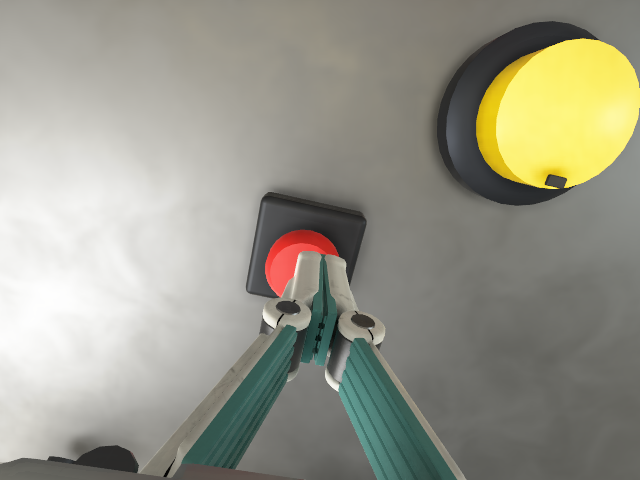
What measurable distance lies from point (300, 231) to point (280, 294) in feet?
0.136

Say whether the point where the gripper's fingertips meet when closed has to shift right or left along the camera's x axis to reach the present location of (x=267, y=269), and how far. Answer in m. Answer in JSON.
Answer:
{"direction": "left", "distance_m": 0.032}

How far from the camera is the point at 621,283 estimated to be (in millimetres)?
275

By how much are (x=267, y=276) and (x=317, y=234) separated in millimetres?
41

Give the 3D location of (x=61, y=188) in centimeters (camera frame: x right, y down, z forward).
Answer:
(-18.6, -3.7, 25.1)

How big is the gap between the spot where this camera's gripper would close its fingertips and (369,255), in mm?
104

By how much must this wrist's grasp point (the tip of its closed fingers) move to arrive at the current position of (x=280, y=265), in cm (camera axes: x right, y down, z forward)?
(-2.3, -0.8, 4.2)

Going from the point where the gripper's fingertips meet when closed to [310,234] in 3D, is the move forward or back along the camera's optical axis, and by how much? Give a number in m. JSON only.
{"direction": "forward", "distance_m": 0.044}

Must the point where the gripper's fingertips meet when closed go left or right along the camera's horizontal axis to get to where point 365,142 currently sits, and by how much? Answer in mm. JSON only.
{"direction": "right", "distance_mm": 32}

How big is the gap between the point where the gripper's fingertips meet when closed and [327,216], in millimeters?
74

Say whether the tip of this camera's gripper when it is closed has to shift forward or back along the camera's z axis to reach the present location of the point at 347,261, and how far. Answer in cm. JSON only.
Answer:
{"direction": "forward", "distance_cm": 7.2}

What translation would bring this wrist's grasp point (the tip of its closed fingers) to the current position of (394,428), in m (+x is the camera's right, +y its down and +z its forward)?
(0.020, 0.025, -0.082)

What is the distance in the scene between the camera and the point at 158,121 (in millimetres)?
238

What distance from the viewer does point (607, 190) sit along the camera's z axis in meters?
0.253

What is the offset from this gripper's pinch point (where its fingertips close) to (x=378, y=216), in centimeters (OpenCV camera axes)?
(4.4, -4.1, 8.7)

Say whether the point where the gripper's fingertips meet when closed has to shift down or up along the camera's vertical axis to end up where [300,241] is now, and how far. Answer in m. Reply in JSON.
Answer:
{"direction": "up", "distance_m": 0.022}

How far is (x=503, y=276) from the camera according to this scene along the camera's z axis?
27.3 centimetres

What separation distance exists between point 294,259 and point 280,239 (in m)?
0.017

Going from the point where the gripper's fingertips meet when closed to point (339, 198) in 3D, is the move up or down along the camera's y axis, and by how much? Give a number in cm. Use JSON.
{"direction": "up", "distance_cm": 5.3}

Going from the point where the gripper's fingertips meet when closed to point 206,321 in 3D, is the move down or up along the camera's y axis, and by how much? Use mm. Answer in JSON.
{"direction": "down", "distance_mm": 43}
